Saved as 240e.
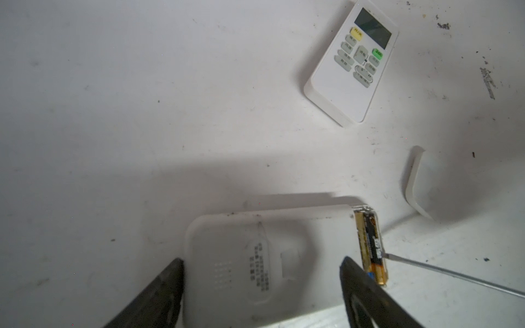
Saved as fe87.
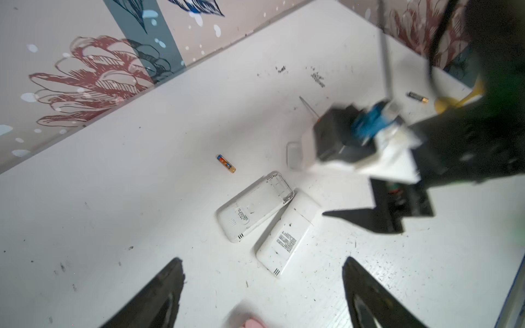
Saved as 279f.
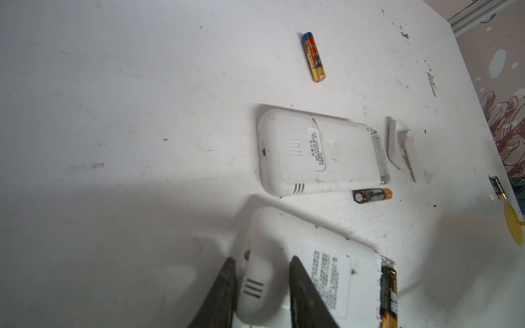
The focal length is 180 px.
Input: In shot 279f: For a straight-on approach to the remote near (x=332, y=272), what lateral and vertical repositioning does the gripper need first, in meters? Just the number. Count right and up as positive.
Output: 0.043, -0.017
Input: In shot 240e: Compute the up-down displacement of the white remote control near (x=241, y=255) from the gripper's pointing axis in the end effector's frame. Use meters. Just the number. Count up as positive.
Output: 0.003
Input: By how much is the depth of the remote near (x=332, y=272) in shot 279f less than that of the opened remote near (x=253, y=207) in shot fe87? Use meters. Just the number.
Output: 0.203
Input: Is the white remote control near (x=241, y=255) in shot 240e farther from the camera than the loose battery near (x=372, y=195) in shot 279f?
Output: no
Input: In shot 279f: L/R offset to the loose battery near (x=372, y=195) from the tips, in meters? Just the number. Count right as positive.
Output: 0.095
